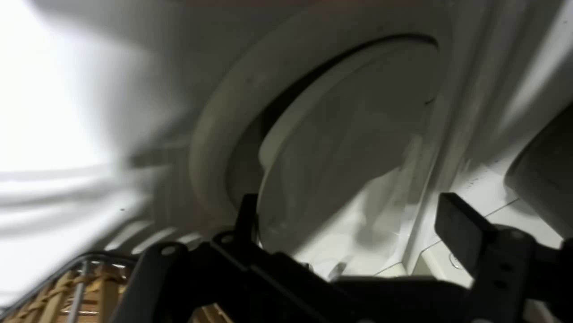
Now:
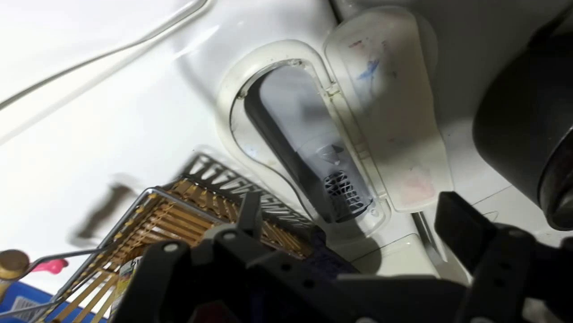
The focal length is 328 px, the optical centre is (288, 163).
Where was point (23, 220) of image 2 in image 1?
out of view
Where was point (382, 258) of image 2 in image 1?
hidden
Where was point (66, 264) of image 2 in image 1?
out of view
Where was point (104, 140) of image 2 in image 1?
out of view
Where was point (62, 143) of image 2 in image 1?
out of view
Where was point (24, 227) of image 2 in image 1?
out of view
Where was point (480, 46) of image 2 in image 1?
out of view
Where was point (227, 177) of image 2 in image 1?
hidden
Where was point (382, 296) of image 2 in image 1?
on the gripper
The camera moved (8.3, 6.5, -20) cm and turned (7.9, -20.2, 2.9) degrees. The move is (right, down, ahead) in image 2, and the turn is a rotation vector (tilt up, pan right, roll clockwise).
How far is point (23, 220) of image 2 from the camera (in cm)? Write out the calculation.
Same point in image 1: out of view, so can't triangulate
Estimated depth ≈ 38.6 cm
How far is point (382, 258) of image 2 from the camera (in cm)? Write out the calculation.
Same point in image 1: hidden, so can't triangulate
Estimated depth ≈ 56.4 cm
